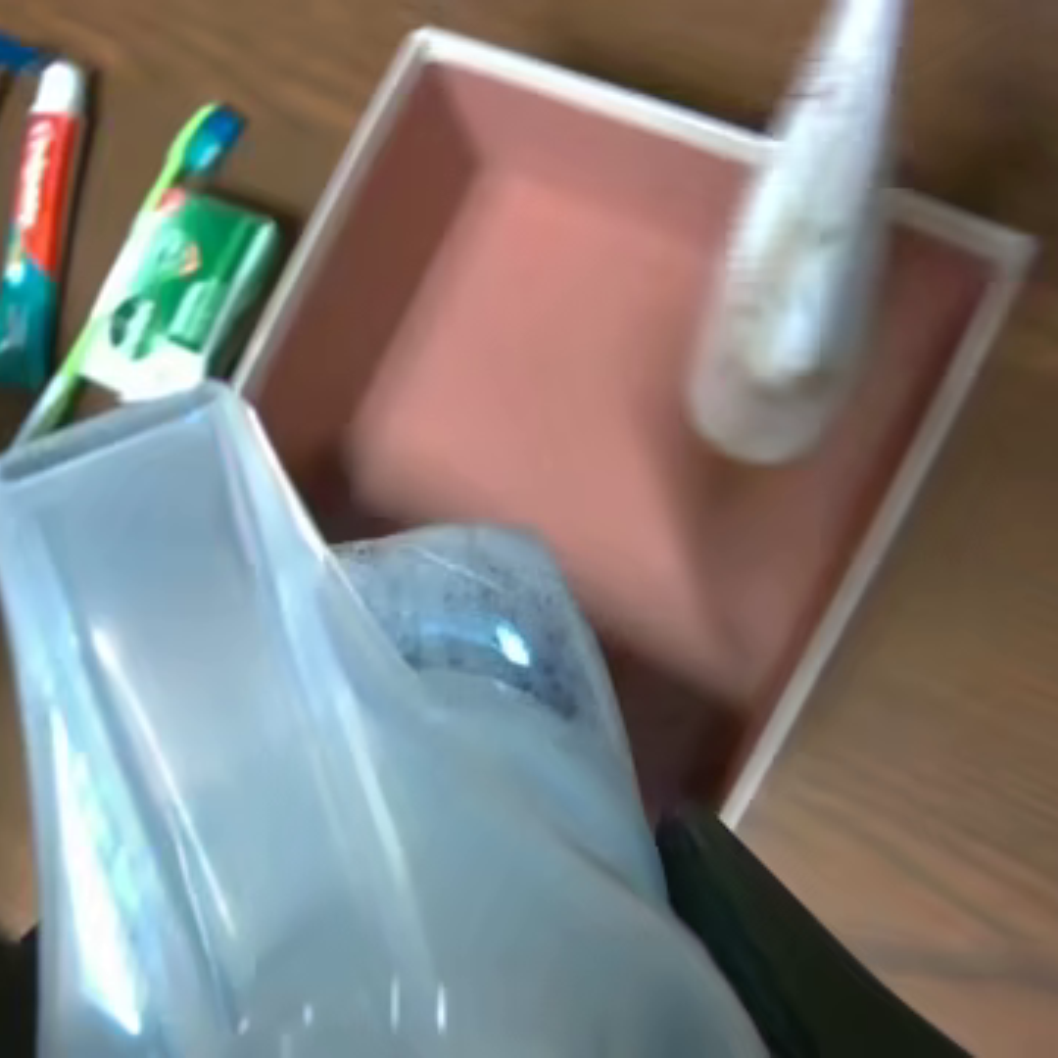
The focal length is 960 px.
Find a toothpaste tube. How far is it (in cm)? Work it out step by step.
Position in the image: (48, 166)
Edge pixels: (15, 385), (61, 62)
Size in pixels = √((61 - 15)² + (385 - 62)²) = 326 px
Real size ≈ 14.6 cm
Distance = focal length × real size / size in pixels = 960 × 14.6 / 326 = 43.0 cm
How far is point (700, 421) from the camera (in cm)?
34.5
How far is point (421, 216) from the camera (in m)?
0.36
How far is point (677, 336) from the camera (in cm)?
35.7
